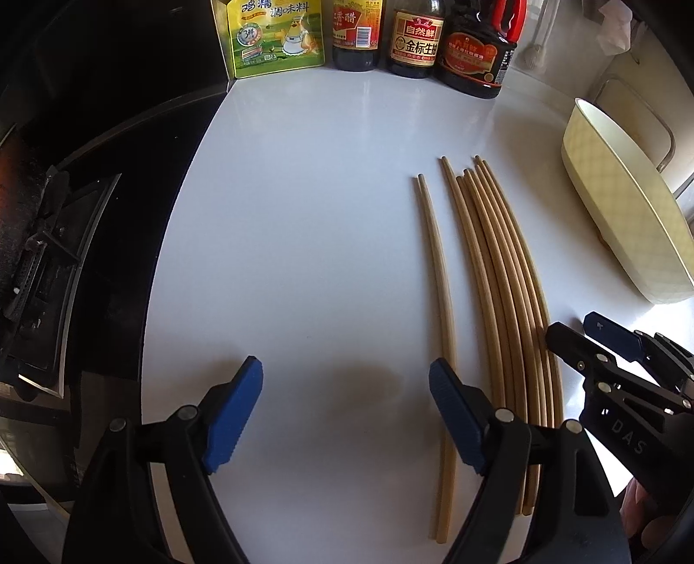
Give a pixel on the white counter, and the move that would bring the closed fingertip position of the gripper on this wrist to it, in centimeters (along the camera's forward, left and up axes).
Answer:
(304, 217), offset (3.4, 2.7, 8.1)

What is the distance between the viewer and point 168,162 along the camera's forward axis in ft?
0.63

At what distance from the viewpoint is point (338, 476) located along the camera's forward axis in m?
0.11

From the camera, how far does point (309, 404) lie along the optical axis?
0.12 m

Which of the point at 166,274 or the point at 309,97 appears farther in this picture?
the point at 309,97

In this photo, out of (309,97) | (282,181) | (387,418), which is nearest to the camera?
(387,418)

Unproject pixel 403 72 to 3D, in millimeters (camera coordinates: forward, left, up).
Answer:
(256, -75, 286)

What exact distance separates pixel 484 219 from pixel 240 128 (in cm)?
23.0

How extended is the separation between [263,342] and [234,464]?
70 mm

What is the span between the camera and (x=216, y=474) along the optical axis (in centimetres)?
10.4

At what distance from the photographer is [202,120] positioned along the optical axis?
0.22 meters

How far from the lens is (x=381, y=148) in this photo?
194mm

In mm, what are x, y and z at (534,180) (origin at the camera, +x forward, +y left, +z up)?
(195, -184, 107)

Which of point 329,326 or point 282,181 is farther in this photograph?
point 282,181

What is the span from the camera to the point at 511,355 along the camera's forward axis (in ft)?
0.42

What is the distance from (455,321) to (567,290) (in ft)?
0.36

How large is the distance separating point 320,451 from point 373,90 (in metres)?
0.34

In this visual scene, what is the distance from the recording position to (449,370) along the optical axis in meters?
0.10

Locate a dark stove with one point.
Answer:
(52, 260)
